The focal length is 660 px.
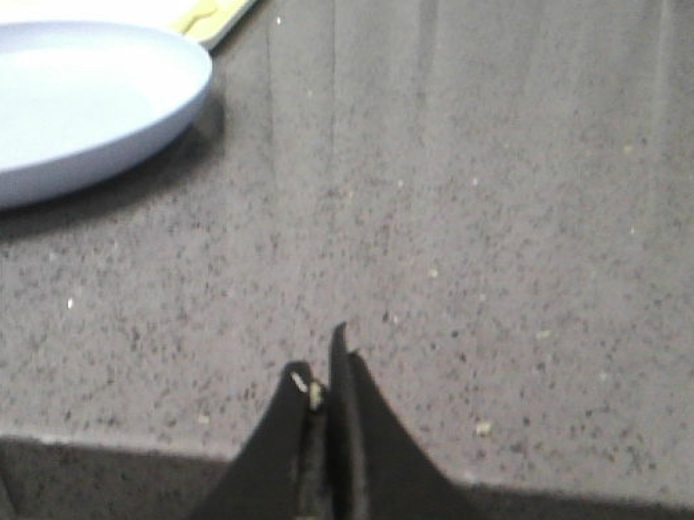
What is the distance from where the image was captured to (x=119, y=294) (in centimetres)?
23.6

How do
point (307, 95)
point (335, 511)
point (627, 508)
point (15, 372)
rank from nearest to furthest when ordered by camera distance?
point (335, 511) < point (627, 508) < point (15, 372) < point (307, 95)

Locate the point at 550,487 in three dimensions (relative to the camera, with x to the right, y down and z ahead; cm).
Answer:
(5.2, 5.8, 17.5)

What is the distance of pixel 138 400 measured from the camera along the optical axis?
19.5 centimetres

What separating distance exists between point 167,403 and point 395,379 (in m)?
0.069

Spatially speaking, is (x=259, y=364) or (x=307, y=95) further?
(x=307, y=95)

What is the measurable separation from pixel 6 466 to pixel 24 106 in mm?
250

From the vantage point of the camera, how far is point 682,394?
20.2 cm

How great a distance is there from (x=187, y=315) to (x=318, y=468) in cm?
14.4

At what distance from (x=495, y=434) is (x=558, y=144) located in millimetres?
200

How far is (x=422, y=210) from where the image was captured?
28.7 cm

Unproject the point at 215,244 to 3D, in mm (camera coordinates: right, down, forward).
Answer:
(-53, -6, 263)

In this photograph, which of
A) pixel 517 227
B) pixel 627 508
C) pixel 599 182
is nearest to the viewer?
pixel 627 508

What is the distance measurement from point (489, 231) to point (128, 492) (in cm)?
16.7

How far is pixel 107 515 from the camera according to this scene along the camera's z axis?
19.5 cm

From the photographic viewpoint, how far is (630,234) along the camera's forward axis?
27.4cm

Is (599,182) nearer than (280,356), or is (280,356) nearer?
(280,356)

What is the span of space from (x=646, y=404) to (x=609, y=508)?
1.50 inches

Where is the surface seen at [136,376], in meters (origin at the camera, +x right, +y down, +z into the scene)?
(-0.065, 0.036, 0.203)

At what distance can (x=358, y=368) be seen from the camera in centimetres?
10.9

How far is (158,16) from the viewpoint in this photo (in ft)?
1.746

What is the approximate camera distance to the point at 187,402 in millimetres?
195

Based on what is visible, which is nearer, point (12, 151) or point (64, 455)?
point (64, 455)
